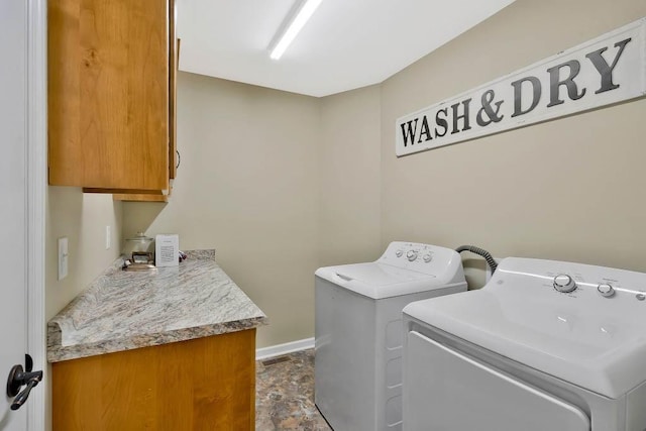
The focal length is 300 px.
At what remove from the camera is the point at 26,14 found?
718 mm

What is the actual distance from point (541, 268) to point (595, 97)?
751 mm

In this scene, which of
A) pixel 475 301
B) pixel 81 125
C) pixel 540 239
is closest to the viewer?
pixel 81 125

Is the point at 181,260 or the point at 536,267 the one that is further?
the point at 181,260

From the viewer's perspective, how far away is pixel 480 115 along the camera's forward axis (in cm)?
172

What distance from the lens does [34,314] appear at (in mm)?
739

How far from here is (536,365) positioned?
0.75m

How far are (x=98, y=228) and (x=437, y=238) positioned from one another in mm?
1962

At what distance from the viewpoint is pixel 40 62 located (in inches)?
30.4

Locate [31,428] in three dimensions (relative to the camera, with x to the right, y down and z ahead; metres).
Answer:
(-0.69, 0.51, 0.71)

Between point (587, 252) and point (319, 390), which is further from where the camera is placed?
point (319, 390)

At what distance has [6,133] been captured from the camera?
0.63 metres

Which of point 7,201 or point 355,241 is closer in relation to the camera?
point 7,201

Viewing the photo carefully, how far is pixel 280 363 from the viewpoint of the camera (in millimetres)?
2557

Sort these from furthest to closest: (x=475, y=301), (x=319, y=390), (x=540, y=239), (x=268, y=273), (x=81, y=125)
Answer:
(x=268, y=273)
(x=319, y=390)
(x=540, y=239)
(x=475, y=301)
(x=81, y=125)

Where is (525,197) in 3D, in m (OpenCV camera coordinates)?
(1.02, -0.09, 1.51)

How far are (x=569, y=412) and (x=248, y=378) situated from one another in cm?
88

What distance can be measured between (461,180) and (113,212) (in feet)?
7.09

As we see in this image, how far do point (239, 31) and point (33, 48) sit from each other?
1313 mm

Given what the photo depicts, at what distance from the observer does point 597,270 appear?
43.7 inches

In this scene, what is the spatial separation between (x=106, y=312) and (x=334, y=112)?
238 centimetres

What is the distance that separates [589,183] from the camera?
4.19 ft

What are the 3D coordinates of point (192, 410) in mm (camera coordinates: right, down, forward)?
(-409, 609, 934)
